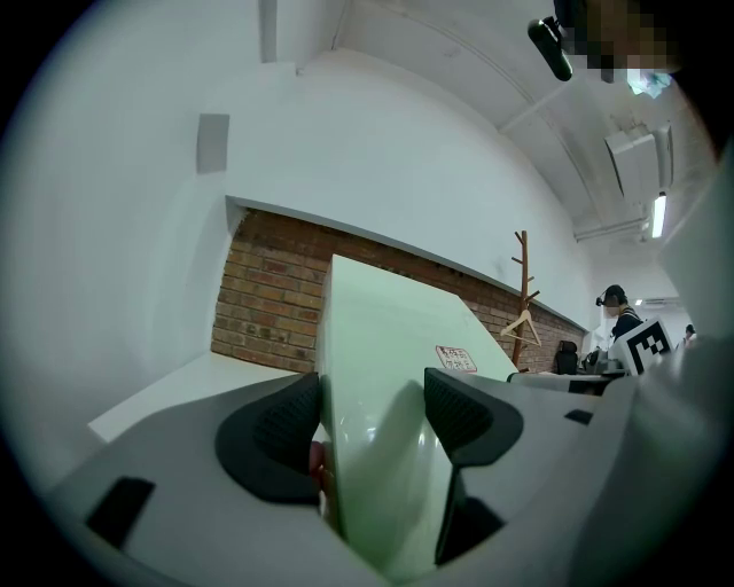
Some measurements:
Depth of the spot at pixel (364, 382) from the viewer? Answer in mm. Tell me briefly.
93mm or so.
Say the depth of the spot at pixel (470, 336). Answer in mm. Tell me briefly.
Somewhere near 143mm.
How far away does the spot at pixel (356, 219) sit from the point where this was shot? Answer in mm. Tell me briefly.
It's roughly 659mm from the lens.
Report the depth value at the spot at pixel (239, 312). Answer in mm. Tell me briefly.
Looks like 641mm.
Tell me the distance from the viewpoint to the spot at pixel (468, 435). Answer in mm. Tell me briefly.
Somewhere near 51mm.
If I'm looking through this camera, how far away is the spot at pixel (338, 325)? Answer in mm. Tell me briefly.
The depth is 116mm.
In this picture, how far from the camera is the spot at pixel (262, 260)? Answer in mm. Tell me briefly.
684mm from the camera.
